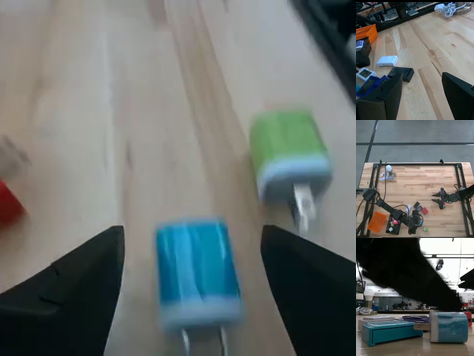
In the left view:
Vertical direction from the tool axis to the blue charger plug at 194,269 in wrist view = Down.
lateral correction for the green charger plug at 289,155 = Right.
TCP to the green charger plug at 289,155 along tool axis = 32 millimetres.
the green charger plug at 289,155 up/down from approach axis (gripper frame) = 20 millimetres up.
